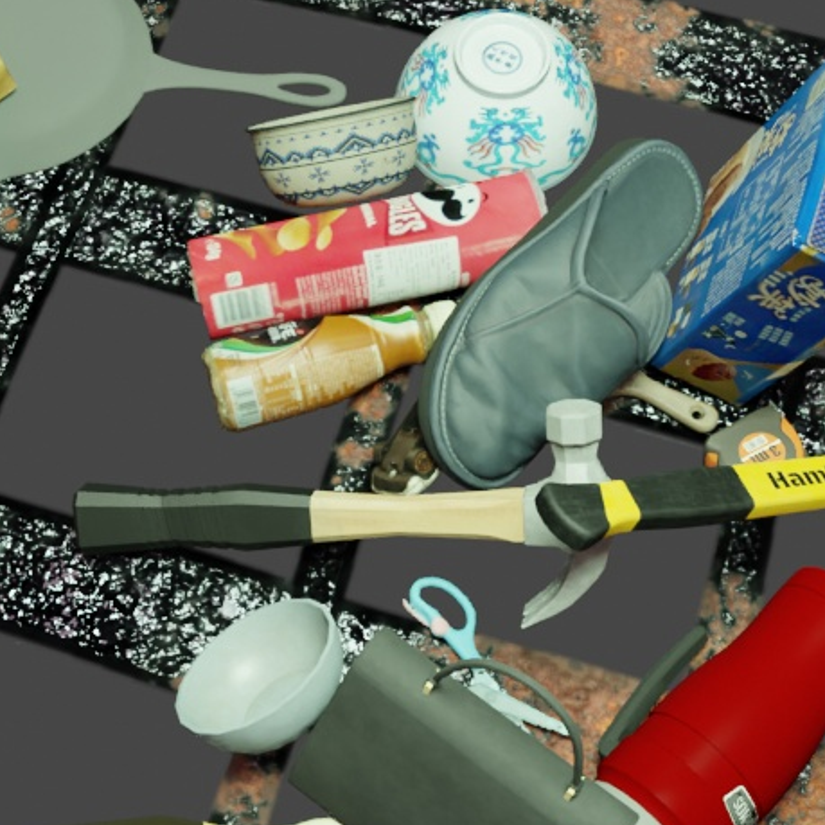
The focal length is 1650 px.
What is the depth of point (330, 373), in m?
1.029
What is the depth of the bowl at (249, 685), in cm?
96.3
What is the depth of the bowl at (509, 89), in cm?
113.5
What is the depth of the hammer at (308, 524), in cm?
99.6
